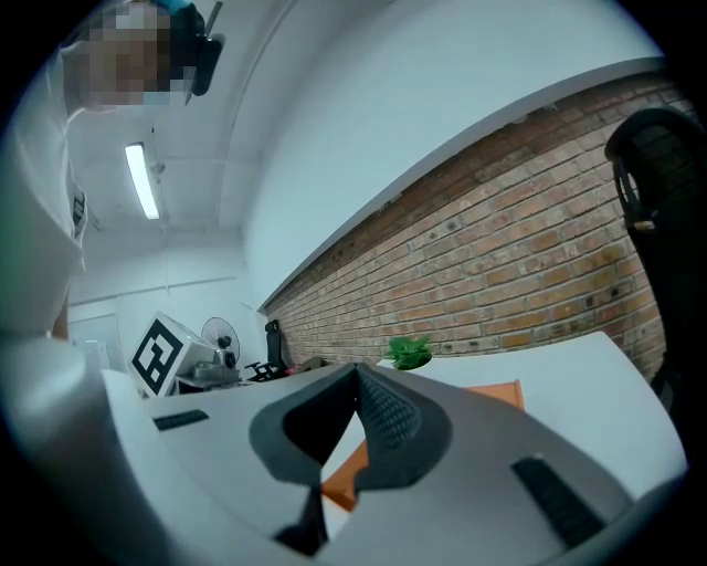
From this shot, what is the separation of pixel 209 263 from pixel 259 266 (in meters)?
1.351

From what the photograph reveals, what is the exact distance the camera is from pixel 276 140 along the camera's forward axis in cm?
134.6

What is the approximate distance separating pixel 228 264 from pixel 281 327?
5.546 feet

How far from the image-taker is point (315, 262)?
1.305 meters

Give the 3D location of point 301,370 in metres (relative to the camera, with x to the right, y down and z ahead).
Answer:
(-0.531, 0.854, 1.469)

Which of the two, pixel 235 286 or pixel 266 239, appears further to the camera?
pixel 235 286

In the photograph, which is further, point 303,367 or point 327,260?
point 303,367

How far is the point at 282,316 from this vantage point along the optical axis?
81.95 inches

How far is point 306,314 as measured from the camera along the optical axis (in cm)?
154.3

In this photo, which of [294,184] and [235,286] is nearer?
[294,184]

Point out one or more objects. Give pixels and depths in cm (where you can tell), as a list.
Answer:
- box [499, 395]
- plant [411, 353]: 38.1 cm

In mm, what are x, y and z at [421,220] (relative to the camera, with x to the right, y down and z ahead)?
(280, -267, 663)

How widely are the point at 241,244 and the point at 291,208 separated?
2431 millimetres

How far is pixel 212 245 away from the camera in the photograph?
253.8cm

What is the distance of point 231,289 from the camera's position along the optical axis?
258.0cm

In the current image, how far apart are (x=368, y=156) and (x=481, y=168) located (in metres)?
0.466

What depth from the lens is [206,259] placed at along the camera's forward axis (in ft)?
7.938

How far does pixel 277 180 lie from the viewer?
136.8cm
